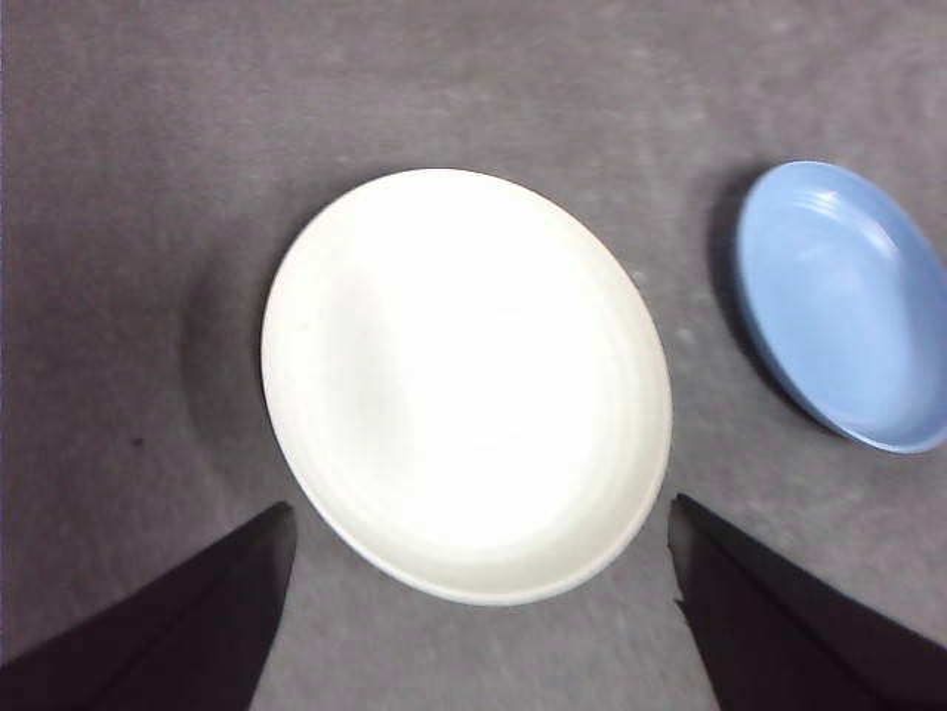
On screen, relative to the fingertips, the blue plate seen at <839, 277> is higher.
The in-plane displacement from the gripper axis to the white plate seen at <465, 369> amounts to 0.011m to the left and 0.052m down.
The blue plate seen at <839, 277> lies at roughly 0.471m from the camera.
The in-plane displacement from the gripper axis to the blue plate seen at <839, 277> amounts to 0.247m to the right and 0.043m down.
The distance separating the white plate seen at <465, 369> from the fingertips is 0.211m.
